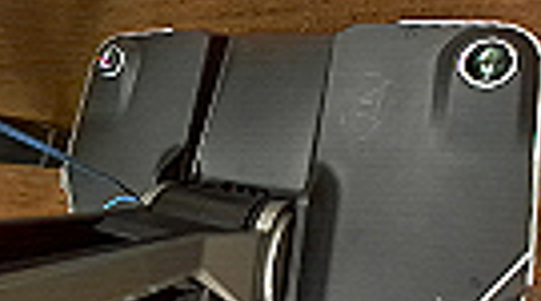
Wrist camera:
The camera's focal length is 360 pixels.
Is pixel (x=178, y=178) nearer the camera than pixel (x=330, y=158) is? nope
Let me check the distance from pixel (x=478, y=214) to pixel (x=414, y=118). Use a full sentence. Between pixel (x=478, y=214) and pixel (x=414, y=118), the distance is 12.3 cm.
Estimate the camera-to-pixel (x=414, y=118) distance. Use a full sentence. From the viewpoint of this photo, pixel (x=414, y=118) is 41.6 cm away.
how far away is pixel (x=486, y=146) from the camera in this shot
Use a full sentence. From the lens, pixel (x=486, y=146) is about 38.5 cm away.
